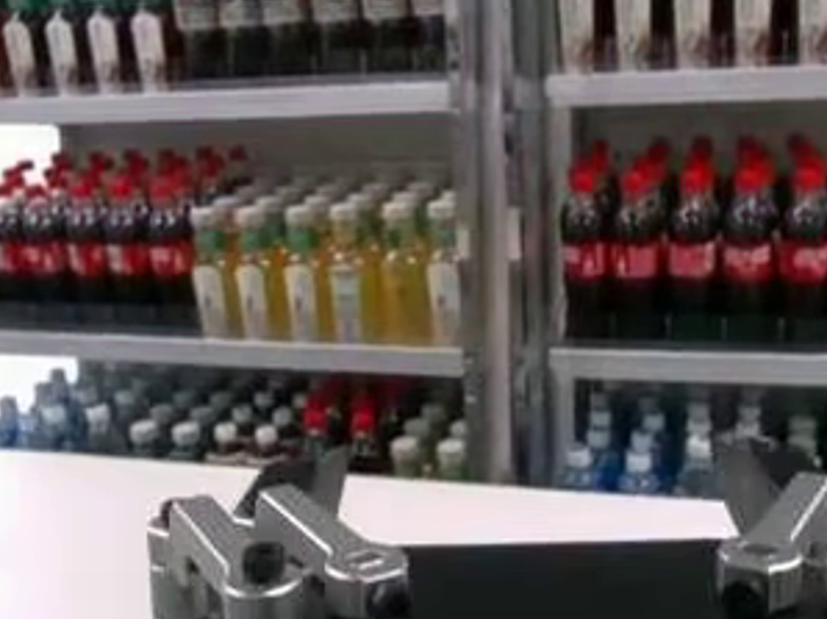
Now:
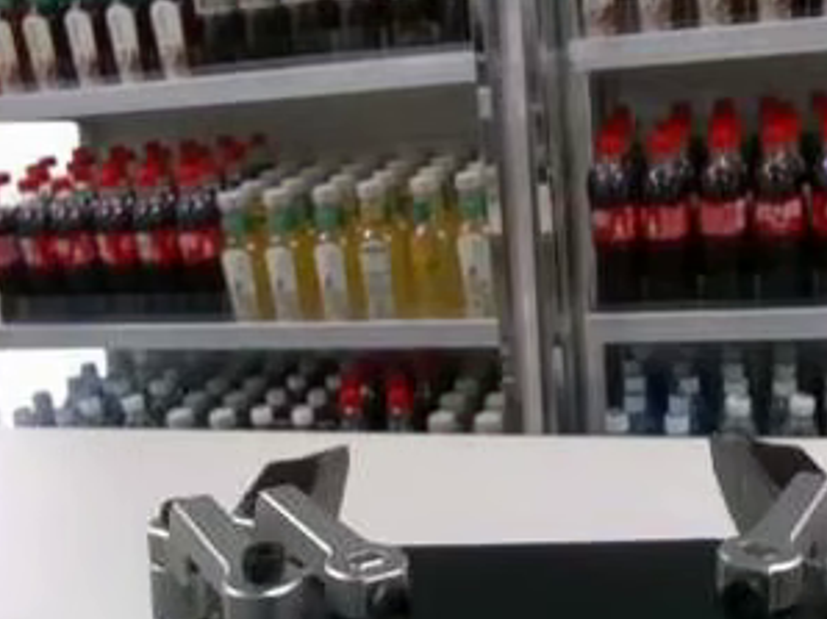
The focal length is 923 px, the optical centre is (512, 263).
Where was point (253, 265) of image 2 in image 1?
[224, 282]
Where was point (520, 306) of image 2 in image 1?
[492, 335]
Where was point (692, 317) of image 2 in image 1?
[658, 357]
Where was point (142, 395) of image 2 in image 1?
[108, 405]
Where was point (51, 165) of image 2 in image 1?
[27, 169]
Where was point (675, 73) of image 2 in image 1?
[651, 113]
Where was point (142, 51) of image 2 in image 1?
[122, 63]
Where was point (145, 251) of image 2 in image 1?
[116, 262]
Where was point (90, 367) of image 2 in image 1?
[58, 374]
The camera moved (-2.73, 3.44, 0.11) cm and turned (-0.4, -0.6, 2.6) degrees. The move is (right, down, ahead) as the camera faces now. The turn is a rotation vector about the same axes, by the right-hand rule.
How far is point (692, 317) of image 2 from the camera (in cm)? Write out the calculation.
In image 1: (658, 357)
Lens distortion: small
With the camera's turn undone = (658, 357) rotated by (0.4, 0.6, -2.6) degrees = (672, 344)
Disparity in y = 344 - 317 = 27 px
Pixels from centre = 344 - 263 = 81 px
Depth = (focal length * move down - pixels from centre * move ahead) / disparity = (923 * 3.44 - 81 * 0.11) / 27 = (3175.12 - 8.91) / 27 = 3166.21 / 27 = 117.3 cm
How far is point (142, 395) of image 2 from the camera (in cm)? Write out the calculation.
In image 1: (108, 405)
Lens distortion: small
With the camera's turn undone = (108, 405) rotated by (0.4, 0.6, -2.6) degrees = (127, 416)
Disparity in y = 416 - 395 = 21 px
Pixels from centre = 416 - 263 = 153 px
Depth = (focal length * move down - pixels from centre * move ahead) / disparity = (923 * 3.44 - 153 * 0.11) / 21 = (3175.12 - 16.83) / 21 = 3158.29 / 21 = 150.4 cm
